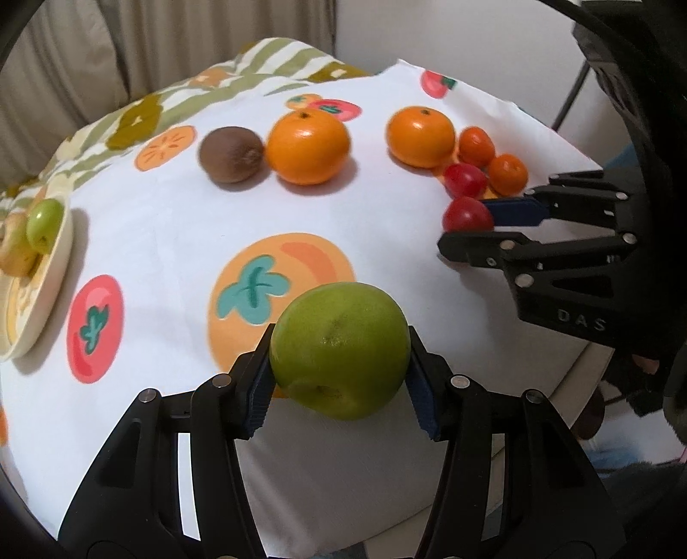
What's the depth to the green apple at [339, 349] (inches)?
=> about 3.0in
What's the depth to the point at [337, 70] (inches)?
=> about 26.7in
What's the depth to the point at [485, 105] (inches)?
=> about 8.2in
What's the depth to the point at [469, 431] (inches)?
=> about 2.1in
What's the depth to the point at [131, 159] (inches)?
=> about 8.7in
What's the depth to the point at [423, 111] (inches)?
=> about 6.8in
